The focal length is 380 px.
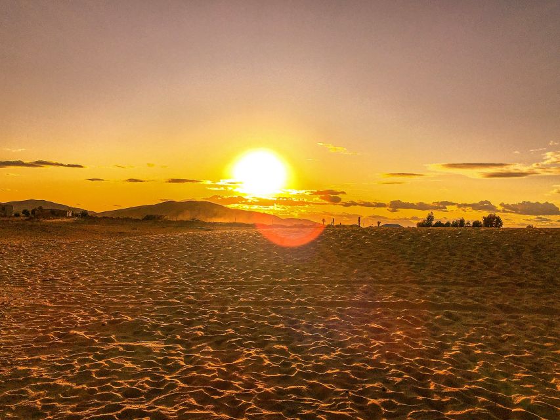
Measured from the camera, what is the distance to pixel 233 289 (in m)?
12.1

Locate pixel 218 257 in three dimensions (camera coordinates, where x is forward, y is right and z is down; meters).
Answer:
(17.56, -2.86, 2.23)

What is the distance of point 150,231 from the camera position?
37906mm

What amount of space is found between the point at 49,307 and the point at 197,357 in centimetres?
588

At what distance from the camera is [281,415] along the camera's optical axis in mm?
5176

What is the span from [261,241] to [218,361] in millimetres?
15073

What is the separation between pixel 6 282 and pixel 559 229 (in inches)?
1138

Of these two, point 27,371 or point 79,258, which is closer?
point 27,371

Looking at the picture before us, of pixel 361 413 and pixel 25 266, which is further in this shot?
pixel 25 266

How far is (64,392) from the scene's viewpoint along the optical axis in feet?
18.5

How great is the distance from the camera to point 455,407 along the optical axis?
215 inches

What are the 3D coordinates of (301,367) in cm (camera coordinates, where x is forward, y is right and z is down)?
(659, 37, 277)

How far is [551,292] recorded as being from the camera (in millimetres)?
12242

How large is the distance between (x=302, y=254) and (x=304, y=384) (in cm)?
1222

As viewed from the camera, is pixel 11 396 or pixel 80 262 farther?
pixel 80 262

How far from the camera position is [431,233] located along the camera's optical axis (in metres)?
22.0

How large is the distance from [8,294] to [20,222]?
30580 mm

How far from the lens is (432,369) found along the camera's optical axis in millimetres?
6633

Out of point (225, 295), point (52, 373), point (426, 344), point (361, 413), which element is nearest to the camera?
point (361, 413)

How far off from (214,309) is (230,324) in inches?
51.1

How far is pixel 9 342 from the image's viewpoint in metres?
7.69

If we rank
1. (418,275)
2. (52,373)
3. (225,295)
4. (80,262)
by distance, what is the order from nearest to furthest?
(52,373), (225,295), (418,275), (80,262)

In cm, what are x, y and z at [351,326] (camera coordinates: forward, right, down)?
(880, 168, 273)
